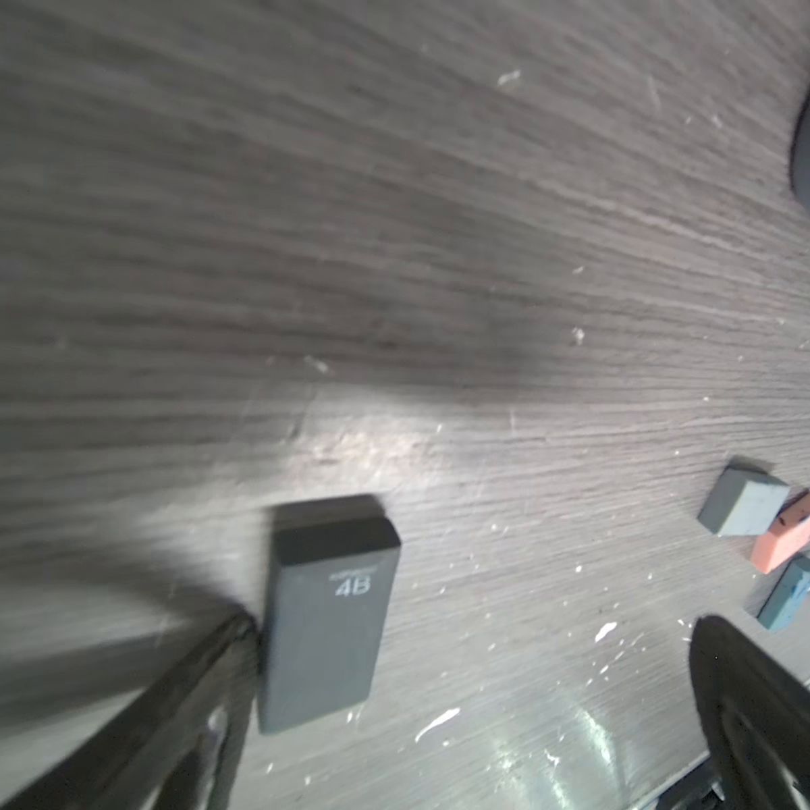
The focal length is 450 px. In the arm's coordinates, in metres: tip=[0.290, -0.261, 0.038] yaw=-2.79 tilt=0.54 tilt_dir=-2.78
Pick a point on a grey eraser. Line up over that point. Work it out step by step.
Grey eraser: at (334, 563)
Going straight down, the gripper lands at: (416, 566)
Offset right in the image ≈ -0.021 m
Offset up in the image ≈ 0.019 m
Image right, in the arm's axes = (cos(yaw), sin(yaw)) = (cos(-2.79), sin(-2.79)) = (-0.939, -0.344)
Image up, in the arm's axes = (-sin(yaw), cos(yaw)) = (0.344, -0.939)
Move = offset right × image right + offset up × image up = -0.021 × (-0.939, -0.344) + 0.019 × (0.344, -0.939) = (0.026, -0.011) m
New position = tip + move = (0.290, -0.261) + (0.026, -0.011) = (0.316, -0.272) m
Length of the move = √(0.026² + (-0.011)²) = 0.028 m
Lined up before moving (within 0.02 m)? 0.028 ≥ 0.02, so no
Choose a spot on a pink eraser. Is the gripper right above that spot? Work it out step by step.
Pink eraser: at (798, 521)
Going straight down, the gripper lands at: (416, 566)
Offset right in the image ≈ 0.202 m
Offset up in the image ≈ -0.071 m (measured parallel to the ground, though from here the point appears above the landing spot)
Image right, in the arm's axes = (cos(yaw), sin(yaw)) = (cos(-2.79), sin(-2.79)) = (-0.939, -0.344)
Image up, in the arm's axes = (-sin(yaw), cos(yaw)) = (0.344, -0.939)
Move = offset right × image right + offset up × image up = 0.202 × (-0.939, -0.344) + (-0.071) × (0.344, -0.939) = (-0.214, -0.003) m
New position = tip + move = (0.290, -0.261) + (-0.214, -0.003) = (0.076, -0.264) m
Length of the move = √((-0.214)² + (-0.003)²) = 0.214 m
Lined up (within 0.02 m)? 0.214 ≥ 0.02, so no
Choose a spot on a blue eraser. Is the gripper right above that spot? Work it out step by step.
Blue eraser: at (798, 580)
Going straight down, the gripper lands at: (416, 566)
Offset right in the image ≈ 0.242 m
Offset up in the image ≈ -0.133 m
Image right, in the arm's axes = (cos(yaw), sin(yaw)) = (cos(-2.79), sin(-2.79)) = (-0.939, -0.344)
Image up, in the arm's axes = (-sin(yaw), cos(yaw)) = (0.344, -0.939)
Move = offset right × image right + offset up × image up = 0.242 × (-0.939, -0.344) + (-0.133) × (0.344, -0.939) = (-0.273, 0.042) m
New position = tip + move = (0.290, -0.261) + (-0.273, 0.042) = (0.017, -0.219) m
Length of the move = √((-0.273)² + 0.042²) = 0.276 m
Lined up (within 0.02 m)? 0.276 ≥ 0.02, so no
